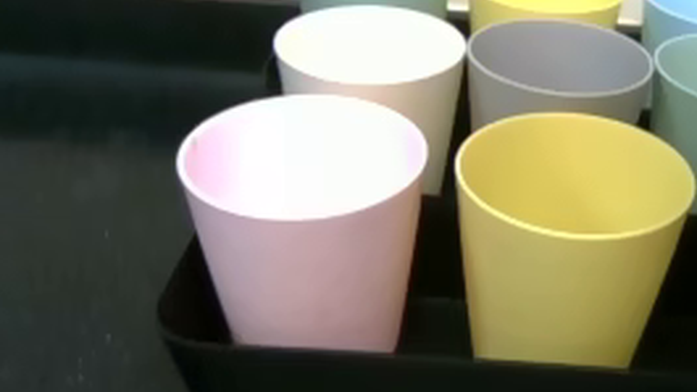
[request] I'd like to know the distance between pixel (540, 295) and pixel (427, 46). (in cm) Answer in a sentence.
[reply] The 3D distance between pixel (540, 295) and pixel (427, 46) comes to 16.6 cm.
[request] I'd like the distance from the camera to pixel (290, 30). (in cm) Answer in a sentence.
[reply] From where the picture was taken, pixel (290, 30) is about 37.2 cm away.
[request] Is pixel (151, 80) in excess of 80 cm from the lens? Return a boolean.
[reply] False
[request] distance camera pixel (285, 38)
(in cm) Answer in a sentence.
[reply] The depth of pixel (285, 38) is 36.8 cm.
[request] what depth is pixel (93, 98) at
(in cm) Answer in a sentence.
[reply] The distance between the lens and pixel (93, 98) is 49.9 cm.
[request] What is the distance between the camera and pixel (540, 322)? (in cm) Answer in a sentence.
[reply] From where the picture was taken, pixel (540, 322) is about 24.6 cm away.
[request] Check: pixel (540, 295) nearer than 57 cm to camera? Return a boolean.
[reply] True
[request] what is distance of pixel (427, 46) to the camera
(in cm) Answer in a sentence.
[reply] From the lens, pixel (427, 46) is about 37.5 cm away.
